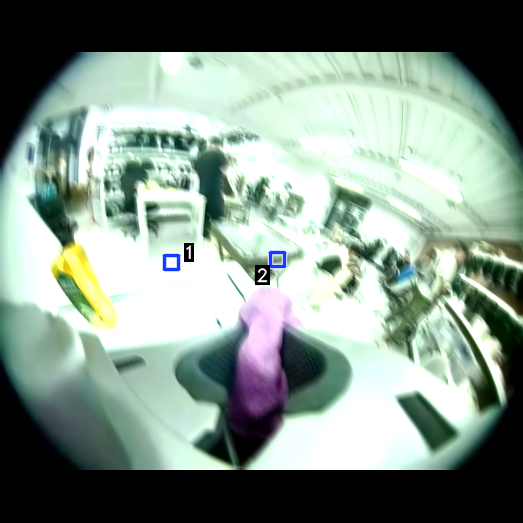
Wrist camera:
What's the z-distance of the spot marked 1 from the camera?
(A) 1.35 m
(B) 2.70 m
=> (A)
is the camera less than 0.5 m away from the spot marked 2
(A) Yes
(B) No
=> (B)
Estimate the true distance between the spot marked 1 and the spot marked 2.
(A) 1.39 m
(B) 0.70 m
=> (A)
